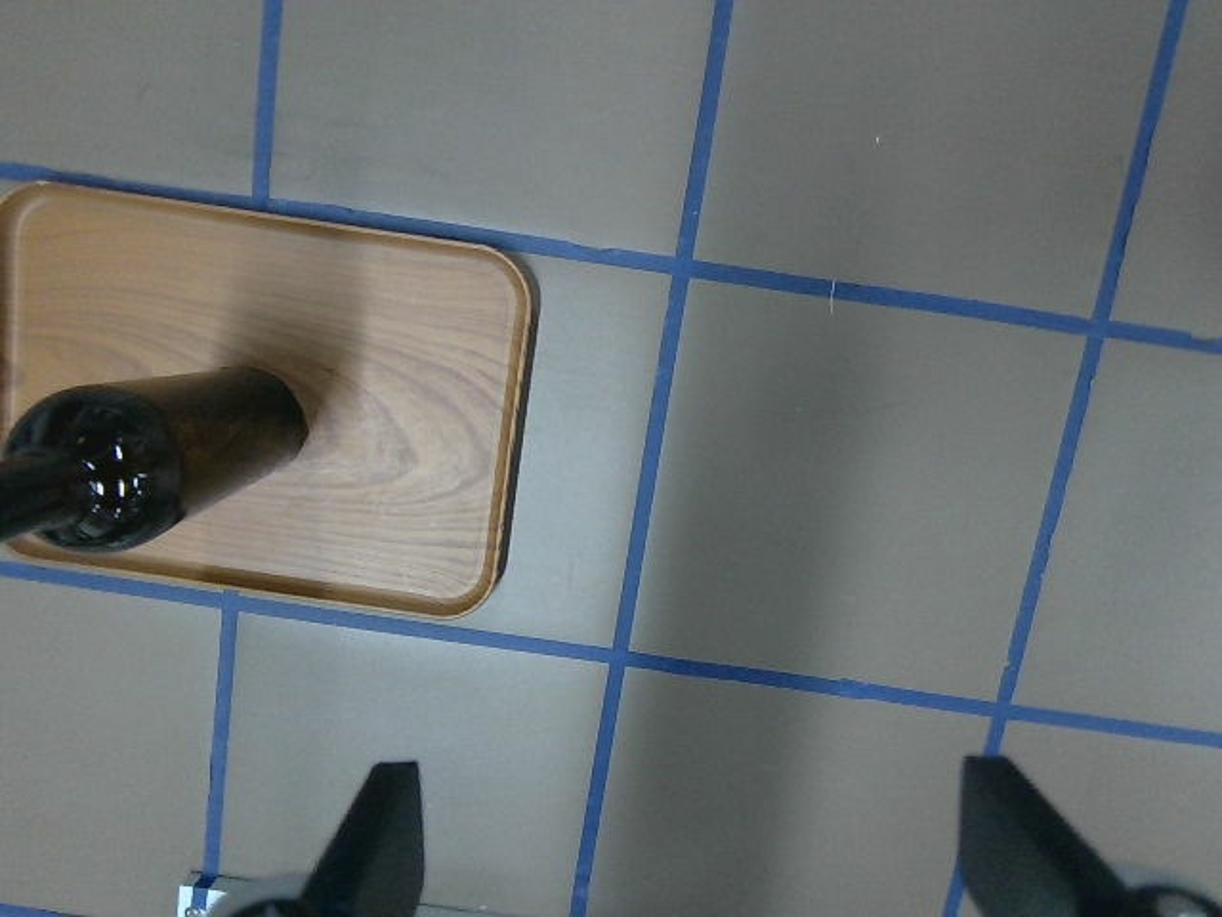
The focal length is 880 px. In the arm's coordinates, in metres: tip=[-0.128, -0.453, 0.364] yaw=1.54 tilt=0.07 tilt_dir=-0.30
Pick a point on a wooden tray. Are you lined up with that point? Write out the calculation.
Wooden tray: pixel (396, 335)
Spot straight below the gripper: (649, 449)
Error right in the image ~ -0.146 m
Error up in the image ~ 0.070 m
Image right, in the arm's axes = (cos(yaw), sin(yaw)) = (cos(1.54), sin(1.54)) = (0.031, 1.000)
Image up, in the arm's axes = (-sin(yaw), cos(yaw)) = (-1.000, 0.031)
Move = error right * image right + error up * image up = -0.146 * (0.031, 1.000) + 0.070 * (-1.000, 0.031) = (-0.075, -0.144) m
Target = tip + move = (-0.128, -0.453) + (-0.075, -0.144) = (-0.203, -0.597) m
Distance to move = sqrt((-0.075)**2 + (-0.144)**2) = 0.162 m
Lined up (within 0.02 m)? 0.162 >= 0.02, so no
